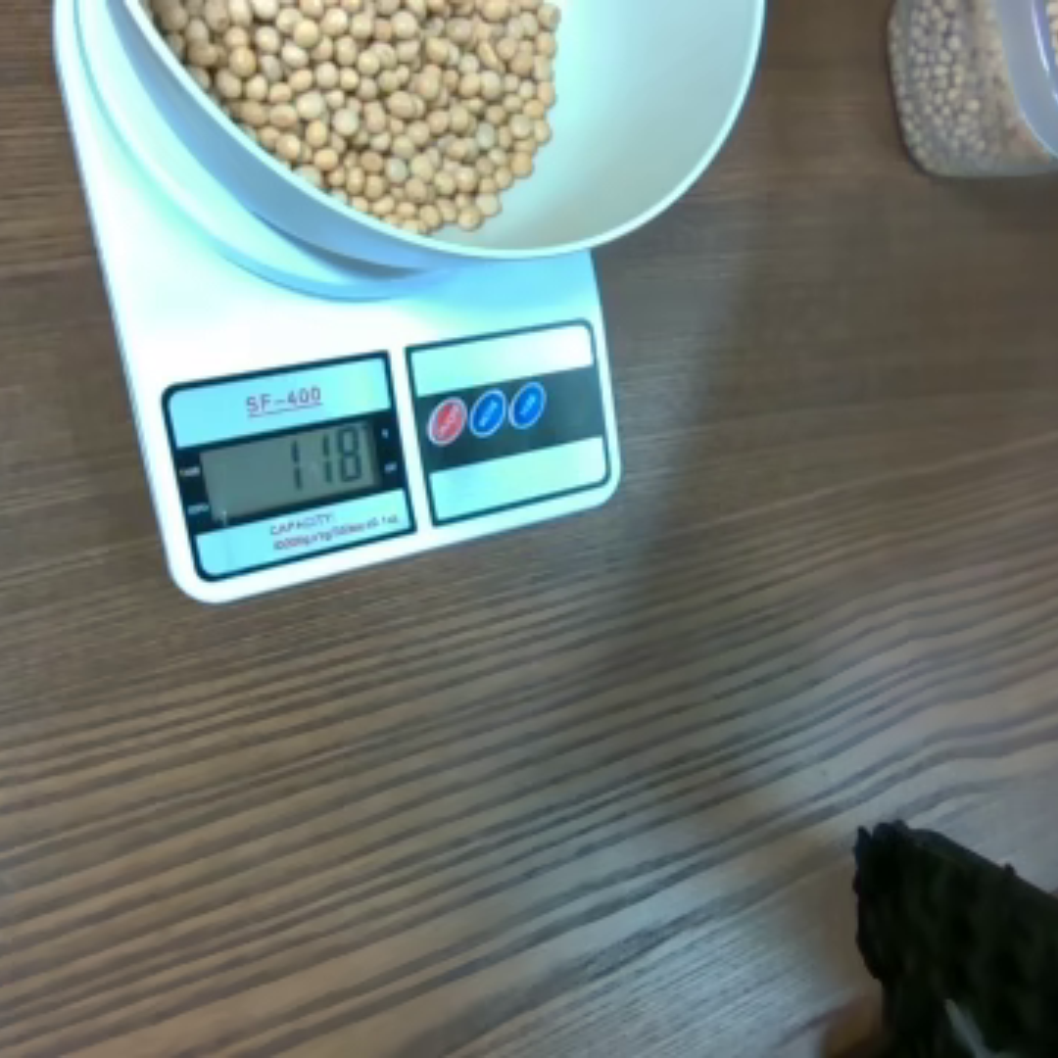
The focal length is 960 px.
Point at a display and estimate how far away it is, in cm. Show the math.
Pixel: (283, 471)
Edge pixels: (206, 489), (376, 454)
Size in pixels = √((376 - 206)² + (489 - 454)²) = 174 px
Real size ≈ 5.0 cm
Distance from the camera = focal length · real size / size in pixels = 960 · 5.0 / 174 = 27.6 cm
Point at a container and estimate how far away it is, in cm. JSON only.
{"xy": [997, 121], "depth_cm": 35.6}
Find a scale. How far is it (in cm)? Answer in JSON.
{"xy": [374, 401], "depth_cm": 28.2}
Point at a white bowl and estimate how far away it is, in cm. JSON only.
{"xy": [656, 60], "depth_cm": 26.0}
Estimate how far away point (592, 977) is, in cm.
33.3
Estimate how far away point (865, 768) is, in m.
0.387
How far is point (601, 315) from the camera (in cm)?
31.3
